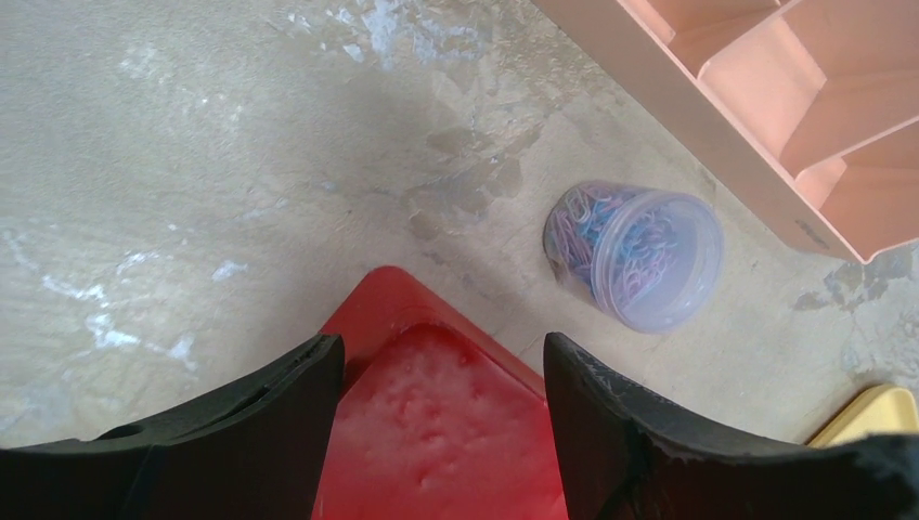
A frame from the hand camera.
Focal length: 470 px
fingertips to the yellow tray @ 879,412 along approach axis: 76mm
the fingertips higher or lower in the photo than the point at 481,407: Higher
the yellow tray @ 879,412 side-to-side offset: Right: 329mm
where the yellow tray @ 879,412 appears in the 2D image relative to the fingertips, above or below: Below
